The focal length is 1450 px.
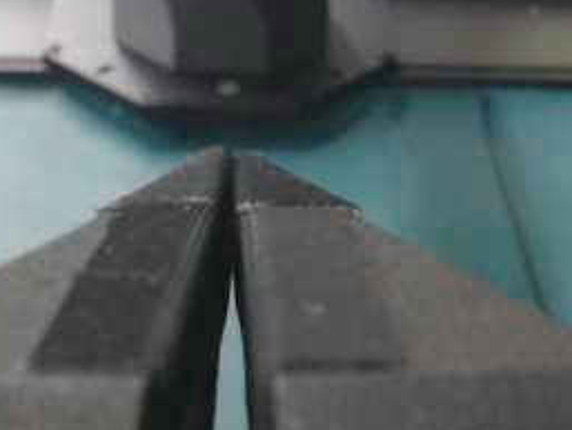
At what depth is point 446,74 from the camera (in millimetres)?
822

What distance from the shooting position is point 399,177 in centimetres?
73.0

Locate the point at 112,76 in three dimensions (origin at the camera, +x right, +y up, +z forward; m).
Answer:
(-0.093, 0.074, 0.769)

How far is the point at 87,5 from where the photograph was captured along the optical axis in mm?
841

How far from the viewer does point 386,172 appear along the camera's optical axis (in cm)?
73.4

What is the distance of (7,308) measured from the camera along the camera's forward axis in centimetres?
10.3

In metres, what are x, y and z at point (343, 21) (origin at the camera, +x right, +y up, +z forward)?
(0.034, 0.112, 0.835)

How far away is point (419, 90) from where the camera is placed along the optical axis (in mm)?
812

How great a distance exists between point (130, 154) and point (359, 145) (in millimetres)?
119

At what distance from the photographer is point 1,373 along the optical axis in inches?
3.60

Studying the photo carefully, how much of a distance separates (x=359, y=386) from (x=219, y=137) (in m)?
0.674

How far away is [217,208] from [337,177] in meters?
0.593

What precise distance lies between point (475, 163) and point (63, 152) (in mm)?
213

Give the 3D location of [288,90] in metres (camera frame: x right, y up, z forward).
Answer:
(0.001, 0.066, 0.765)

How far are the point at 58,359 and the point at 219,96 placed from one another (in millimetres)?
665

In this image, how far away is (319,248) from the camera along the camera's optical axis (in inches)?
4.62

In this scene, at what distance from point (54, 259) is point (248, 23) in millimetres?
634

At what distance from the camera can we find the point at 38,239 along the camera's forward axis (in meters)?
0.680
